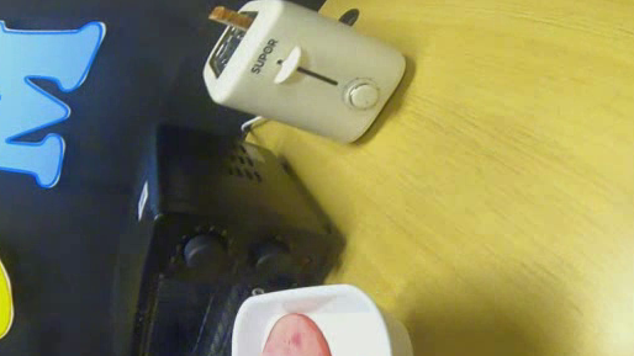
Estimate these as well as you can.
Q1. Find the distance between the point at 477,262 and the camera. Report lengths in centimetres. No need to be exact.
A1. 27

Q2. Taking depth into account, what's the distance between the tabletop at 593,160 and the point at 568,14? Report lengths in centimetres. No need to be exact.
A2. 18

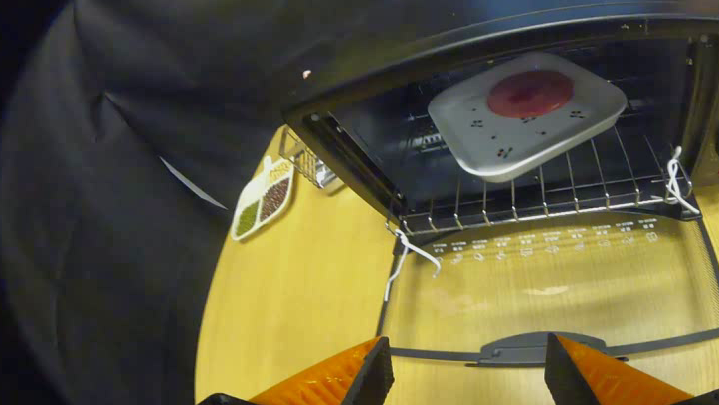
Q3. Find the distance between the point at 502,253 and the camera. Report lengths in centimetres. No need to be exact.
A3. 26

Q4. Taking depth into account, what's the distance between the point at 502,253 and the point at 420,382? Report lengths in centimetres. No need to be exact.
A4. 16

